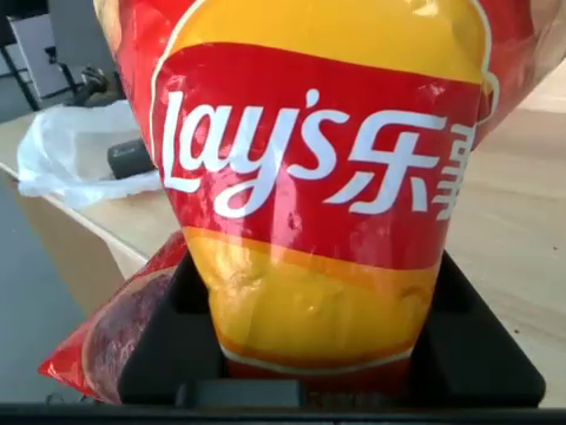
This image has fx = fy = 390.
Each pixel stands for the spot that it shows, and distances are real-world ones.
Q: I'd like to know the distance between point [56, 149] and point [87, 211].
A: About 10.3 cm apart.
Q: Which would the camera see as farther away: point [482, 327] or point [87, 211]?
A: Point [87, 211] is more distant.
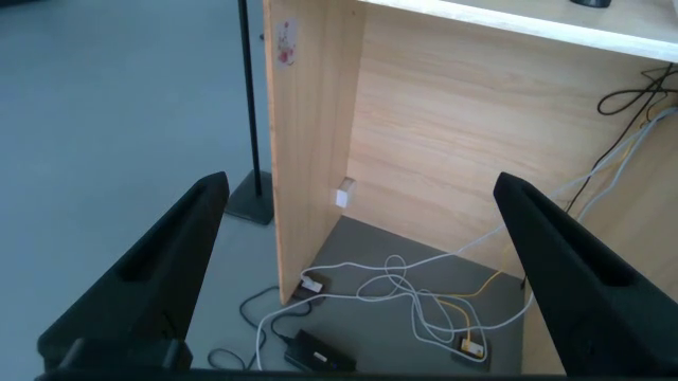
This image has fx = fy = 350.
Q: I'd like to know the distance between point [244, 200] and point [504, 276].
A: About 107.4 cm apart.
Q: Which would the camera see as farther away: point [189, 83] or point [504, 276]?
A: Point [189, 83] is more distant.
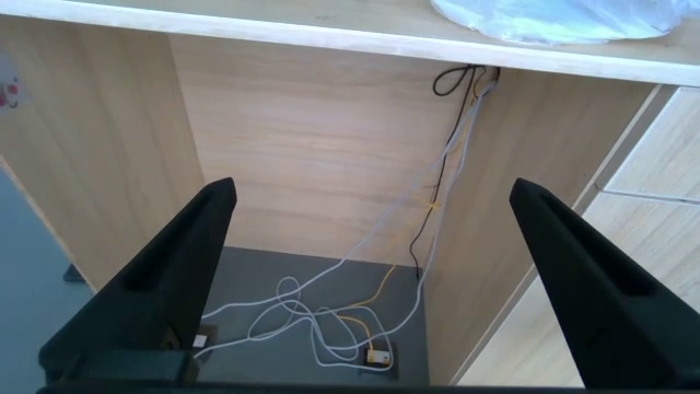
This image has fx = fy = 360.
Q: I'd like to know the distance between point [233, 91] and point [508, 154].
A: About 67.5 cm apart.
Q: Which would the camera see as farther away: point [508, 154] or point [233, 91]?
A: Point [233, 91] is more distant.
